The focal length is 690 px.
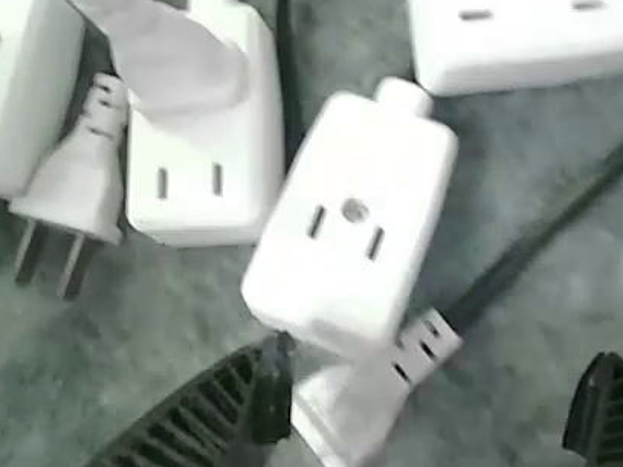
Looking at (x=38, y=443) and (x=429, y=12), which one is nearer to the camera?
(x=429, y=12)

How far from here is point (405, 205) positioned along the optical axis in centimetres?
13.5

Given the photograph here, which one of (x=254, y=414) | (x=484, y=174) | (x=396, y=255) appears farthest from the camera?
(x=484, y=174)

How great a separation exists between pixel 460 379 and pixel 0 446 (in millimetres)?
110

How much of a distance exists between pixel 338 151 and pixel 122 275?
6.4 cm

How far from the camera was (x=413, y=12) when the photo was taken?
5.82 inches

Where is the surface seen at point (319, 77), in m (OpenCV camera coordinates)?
(0.002, -0.036, 0.161)

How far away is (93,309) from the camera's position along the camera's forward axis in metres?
0.17

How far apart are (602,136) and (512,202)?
0.078 feet

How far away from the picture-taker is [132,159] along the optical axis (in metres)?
0.15

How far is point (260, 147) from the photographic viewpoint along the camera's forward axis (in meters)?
0.14

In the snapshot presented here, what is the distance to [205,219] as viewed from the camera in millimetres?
143

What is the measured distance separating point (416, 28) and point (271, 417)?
0.09m

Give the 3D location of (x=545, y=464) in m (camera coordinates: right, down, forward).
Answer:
(0.049, 0.049, 0.142)

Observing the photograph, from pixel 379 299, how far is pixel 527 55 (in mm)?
56

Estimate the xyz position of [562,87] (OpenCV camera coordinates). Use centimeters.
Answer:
(5.6, -3.2, 15.1)

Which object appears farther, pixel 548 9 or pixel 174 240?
pixel 174 240

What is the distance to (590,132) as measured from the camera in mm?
148

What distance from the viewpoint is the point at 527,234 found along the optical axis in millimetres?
148

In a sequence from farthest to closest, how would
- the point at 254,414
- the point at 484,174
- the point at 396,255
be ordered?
the point at 484,174 > the point at 396,255 > the point at 254,414

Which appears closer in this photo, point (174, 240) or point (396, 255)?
point (396, 255)

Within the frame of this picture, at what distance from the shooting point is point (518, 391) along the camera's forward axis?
0.477 ft

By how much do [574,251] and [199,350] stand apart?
0.09m
